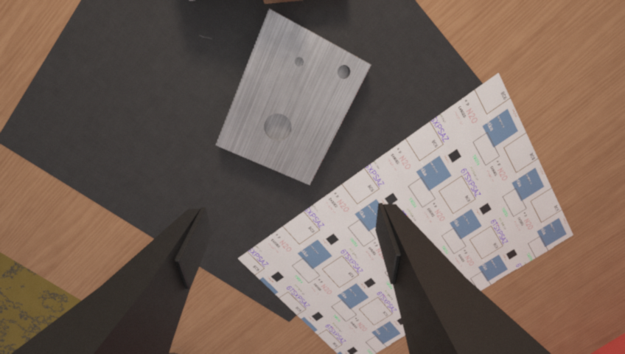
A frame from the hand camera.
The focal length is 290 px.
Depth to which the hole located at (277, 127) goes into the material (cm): 0.6
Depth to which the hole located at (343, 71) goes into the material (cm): 0.9
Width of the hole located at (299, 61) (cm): 0.7
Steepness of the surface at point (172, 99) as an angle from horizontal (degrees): 0
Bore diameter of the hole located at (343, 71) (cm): 1.0
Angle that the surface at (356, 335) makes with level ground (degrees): 0
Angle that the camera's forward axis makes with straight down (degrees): 21
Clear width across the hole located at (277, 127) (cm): 2.3
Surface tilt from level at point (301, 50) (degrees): 0
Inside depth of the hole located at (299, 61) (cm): 0.3
